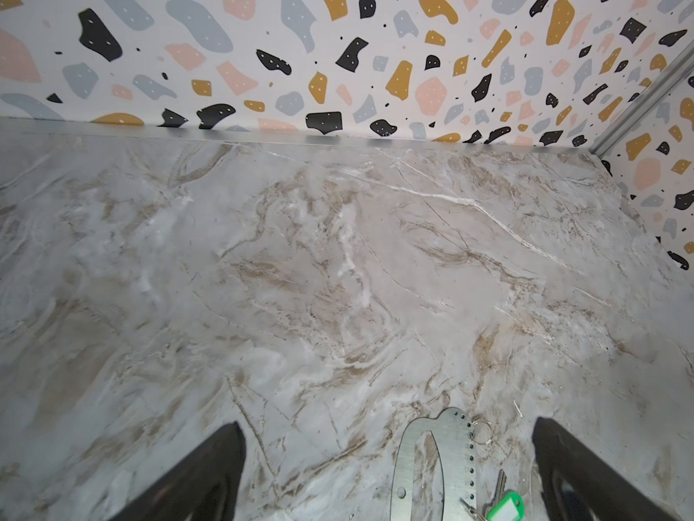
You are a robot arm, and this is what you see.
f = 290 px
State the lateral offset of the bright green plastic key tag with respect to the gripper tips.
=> 0.119 metres right
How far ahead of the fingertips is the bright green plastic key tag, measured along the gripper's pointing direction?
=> 0.095 metres
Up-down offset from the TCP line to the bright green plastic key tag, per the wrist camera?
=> 0.231 metres down
